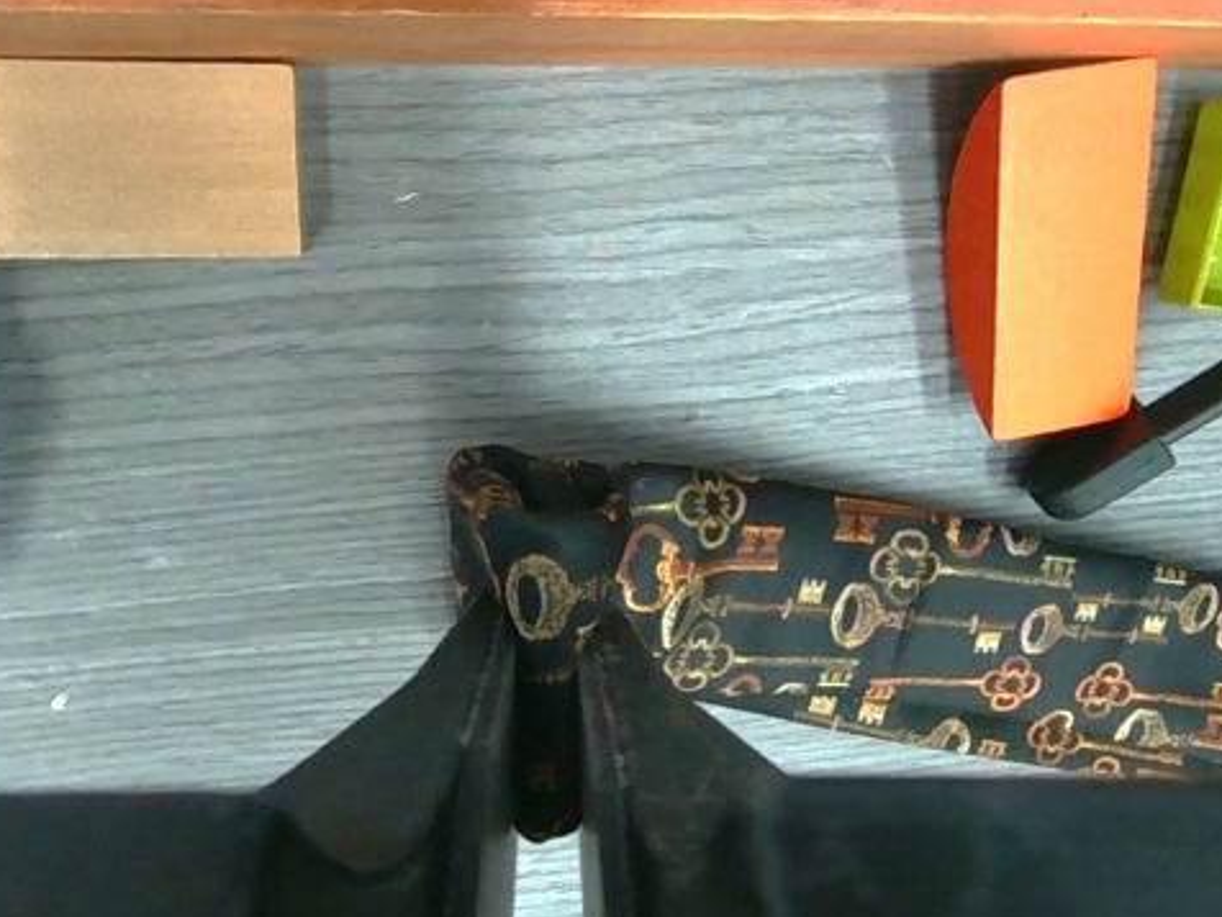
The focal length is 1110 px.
Query: Going from the orange block at (1048, 199) to the cloth at (861, 615), what are the camera-frame left/right, up/down and forward/back distances? No need to be exact.
Result: Left 2 cm, down 6 cm, forward 2 cm.
Query: Is the orange block at (1048, 199) narrow enough to fit between fingers that open to 1 cm?
Result: No.
